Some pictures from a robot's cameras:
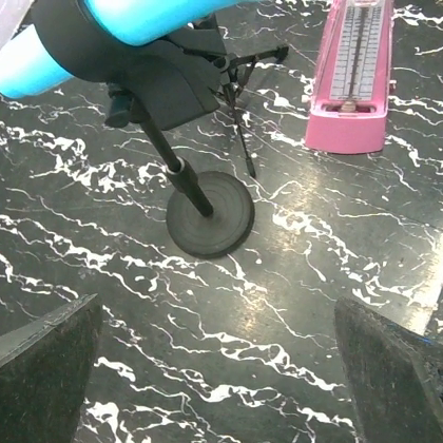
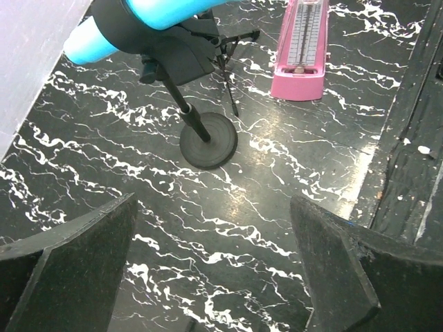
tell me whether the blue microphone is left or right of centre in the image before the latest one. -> left
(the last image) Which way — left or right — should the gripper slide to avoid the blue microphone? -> right
